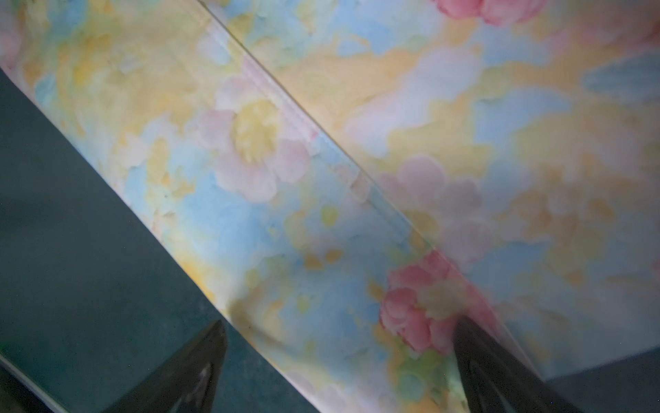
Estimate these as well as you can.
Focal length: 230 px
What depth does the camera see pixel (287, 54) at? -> 10.0 centimeters
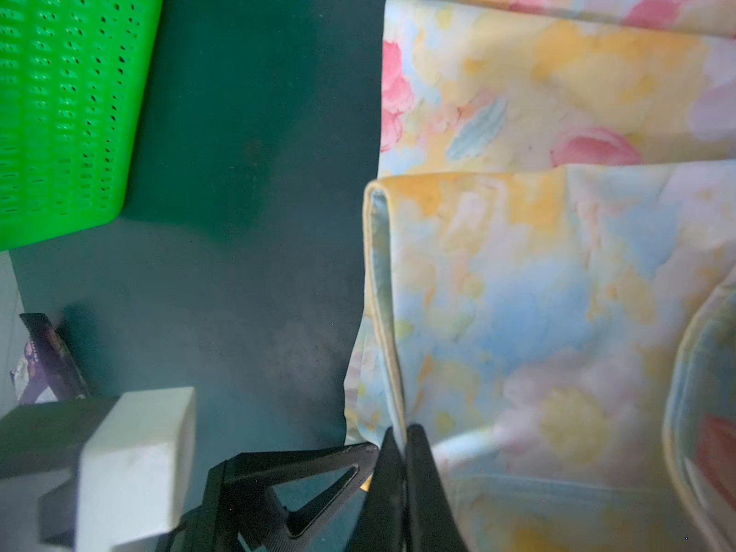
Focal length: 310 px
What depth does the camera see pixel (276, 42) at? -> 17.5 centimeters
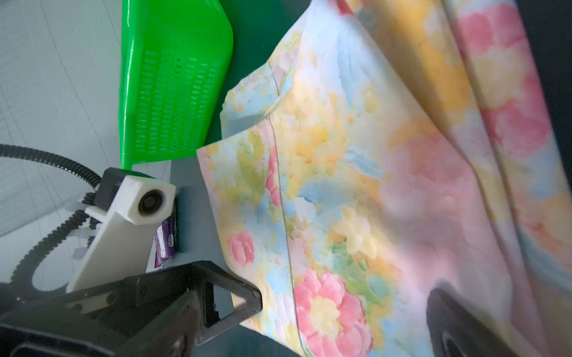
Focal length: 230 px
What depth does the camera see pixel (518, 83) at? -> 6.9 centimeters
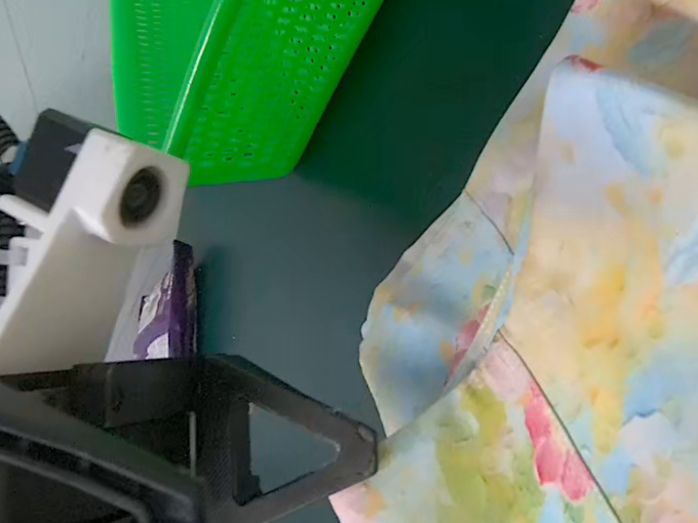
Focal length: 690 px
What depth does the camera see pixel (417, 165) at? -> 33.0 centimeters
